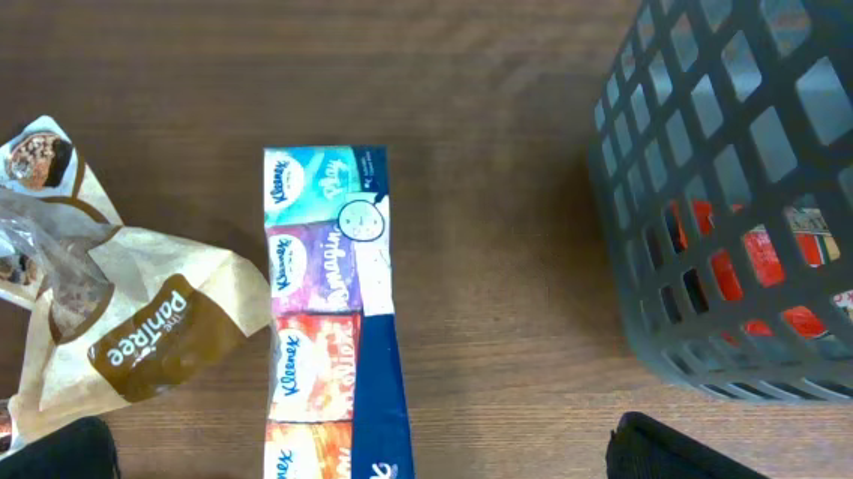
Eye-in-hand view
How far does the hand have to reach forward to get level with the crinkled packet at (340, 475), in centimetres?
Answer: 9.2
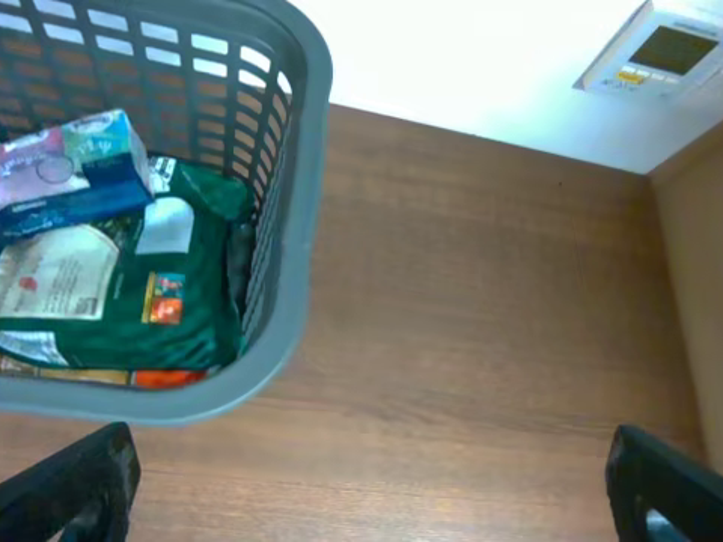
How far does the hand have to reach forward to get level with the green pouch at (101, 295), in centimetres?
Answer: 27.2
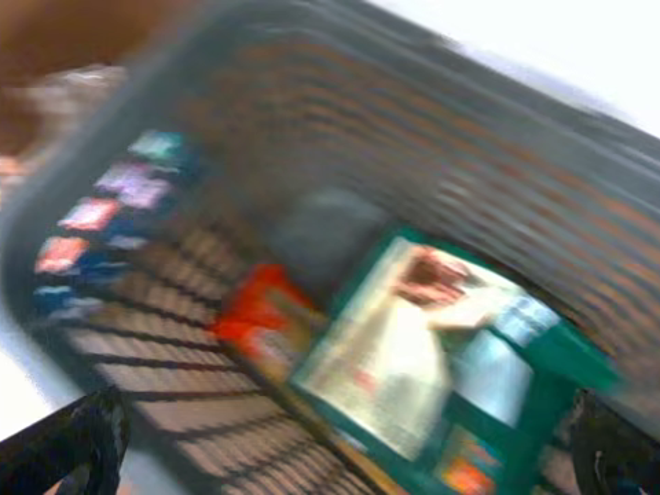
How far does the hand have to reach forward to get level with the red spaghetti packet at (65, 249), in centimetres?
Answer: 20.6
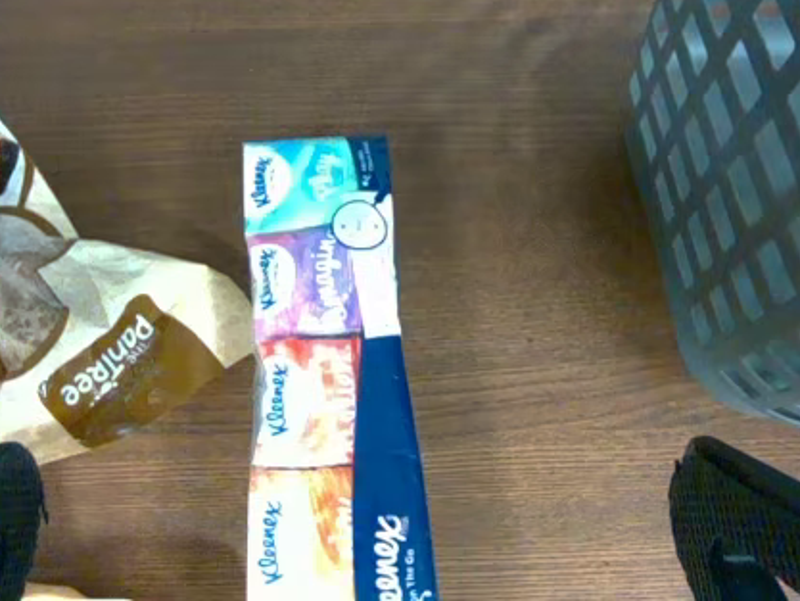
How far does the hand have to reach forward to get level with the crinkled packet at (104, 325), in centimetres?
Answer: 17.6
